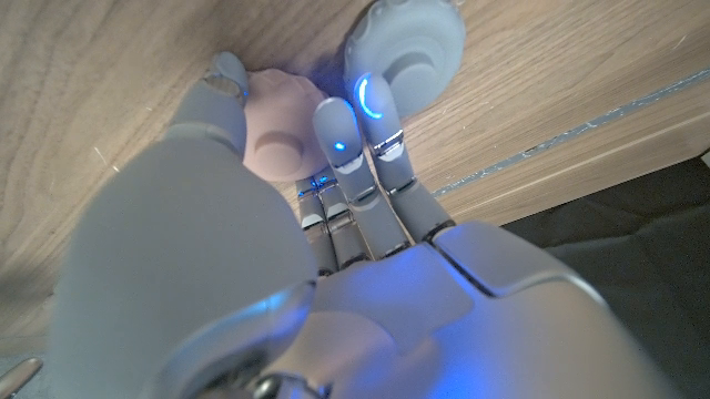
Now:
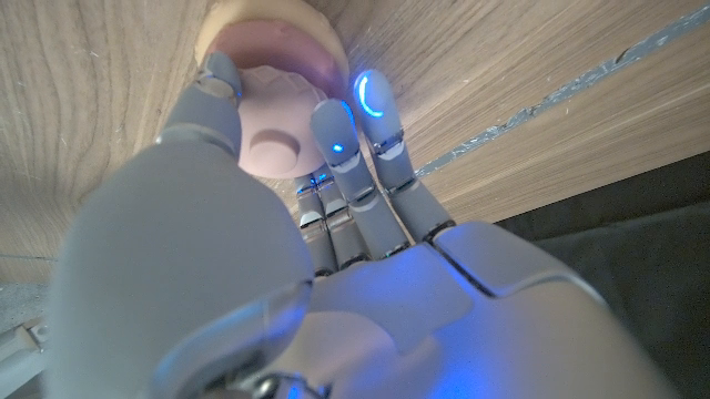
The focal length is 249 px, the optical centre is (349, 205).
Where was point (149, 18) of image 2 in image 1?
[54, 189]
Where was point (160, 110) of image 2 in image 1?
[54, 232]
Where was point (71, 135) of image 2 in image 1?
out of view
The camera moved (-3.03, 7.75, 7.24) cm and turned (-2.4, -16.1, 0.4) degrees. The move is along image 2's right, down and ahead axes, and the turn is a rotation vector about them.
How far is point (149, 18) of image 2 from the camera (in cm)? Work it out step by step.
In image 1: (54, 189)
Lens distortion: small, but non-square pixels can throw off triangulation
Depth ≈ 13.5 cm
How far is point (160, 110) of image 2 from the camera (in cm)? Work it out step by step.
In image 1: (54, 232)
Lens distortion: small, but non-square pixels can throw off triangulation
Depth ≈ 18.6 cm
